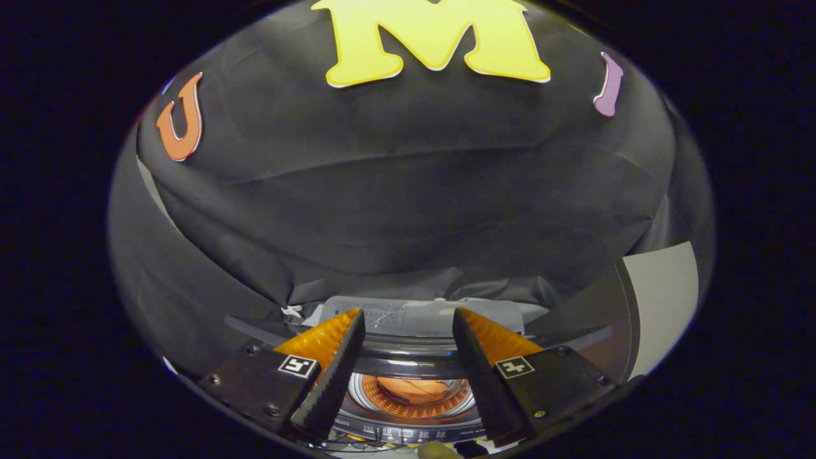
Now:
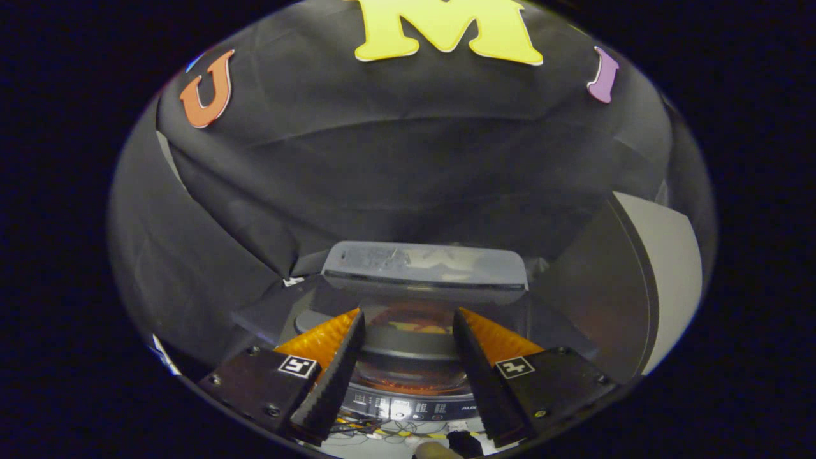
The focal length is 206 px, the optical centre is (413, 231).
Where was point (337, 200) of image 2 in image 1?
[327, 237]
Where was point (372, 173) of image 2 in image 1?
[361, 211]
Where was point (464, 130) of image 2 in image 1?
[458, 163]
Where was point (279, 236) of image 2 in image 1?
[273, 268]
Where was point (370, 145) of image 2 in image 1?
[356, 183]
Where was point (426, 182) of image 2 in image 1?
[419, 218]
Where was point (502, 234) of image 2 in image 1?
[499, 258]
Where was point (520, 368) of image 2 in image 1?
on the gripper
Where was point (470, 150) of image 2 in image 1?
[465, 183]
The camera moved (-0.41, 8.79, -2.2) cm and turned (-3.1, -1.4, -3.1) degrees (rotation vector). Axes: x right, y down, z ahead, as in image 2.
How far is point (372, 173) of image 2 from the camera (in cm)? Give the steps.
Match in image 1: (361, 211)
Lens distortion: too large to triangulate
Depth by eye ≈ 52.4 cm
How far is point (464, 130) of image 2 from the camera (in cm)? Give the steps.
Match in image 1: (458, 163)
Lens distortion: too large to triangulate
Depth by eye ≈ 40.3 cm
